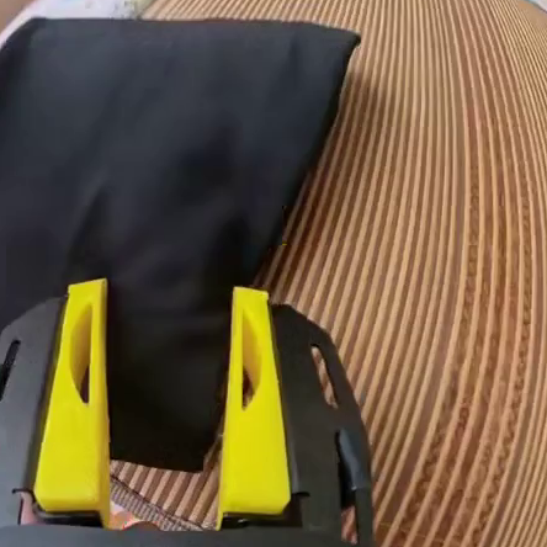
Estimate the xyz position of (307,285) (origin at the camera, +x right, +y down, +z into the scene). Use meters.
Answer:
(0.016, 0.005, 0.170)

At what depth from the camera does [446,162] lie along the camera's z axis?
0.673 feet

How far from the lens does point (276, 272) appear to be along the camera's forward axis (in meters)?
0.173

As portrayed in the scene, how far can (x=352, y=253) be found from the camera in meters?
0.178

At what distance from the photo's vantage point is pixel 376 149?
20.5 centimetres

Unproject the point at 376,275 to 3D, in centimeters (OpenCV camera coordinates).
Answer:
(5.1, 0.0, 17.3)

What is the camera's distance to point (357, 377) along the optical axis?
0.503 feet

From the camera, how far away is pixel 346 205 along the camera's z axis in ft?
0.618

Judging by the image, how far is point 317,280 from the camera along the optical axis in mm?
171

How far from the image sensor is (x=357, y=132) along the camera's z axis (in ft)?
0.682

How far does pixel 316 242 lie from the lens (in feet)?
0.588

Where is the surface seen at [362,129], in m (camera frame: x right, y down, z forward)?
(0.059, -0.088, 0.209)
